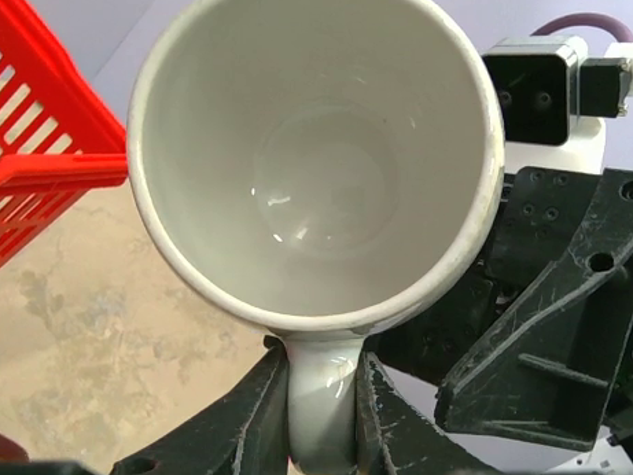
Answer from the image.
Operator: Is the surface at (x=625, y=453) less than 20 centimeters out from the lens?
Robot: nope
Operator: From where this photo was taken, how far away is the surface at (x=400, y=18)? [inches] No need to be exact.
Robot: 5 inches.
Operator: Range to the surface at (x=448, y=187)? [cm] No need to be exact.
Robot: The depth is 14 centimeters.
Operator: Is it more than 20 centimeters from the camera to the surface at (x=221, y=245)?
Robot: nope
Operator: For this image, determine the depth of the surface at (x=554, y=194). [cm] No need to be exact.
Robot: 21 centimeters.
